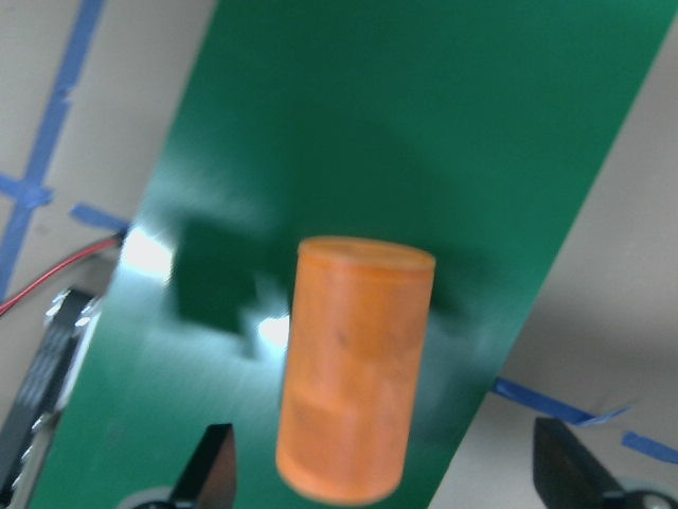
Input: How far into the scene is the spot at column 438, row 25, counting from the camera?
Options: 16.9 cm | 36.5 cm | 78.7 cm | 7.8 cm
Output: 16.9 cm
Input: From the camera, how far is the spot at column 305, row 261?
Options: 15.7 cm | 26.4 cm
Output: 15.7 cm
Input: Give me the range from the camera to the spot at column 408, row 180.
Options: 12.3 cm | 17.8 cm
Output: 17.8 cm
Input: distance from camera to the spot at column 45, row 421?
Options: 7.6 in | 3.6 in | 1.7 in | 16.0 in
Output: 7.6 in
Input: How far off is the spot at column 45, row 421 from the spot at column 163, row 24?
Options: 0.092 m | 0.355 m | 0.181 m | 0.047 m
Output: 0.181 m
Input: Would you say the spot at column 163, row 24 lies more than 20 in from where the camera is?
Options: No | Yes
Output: No
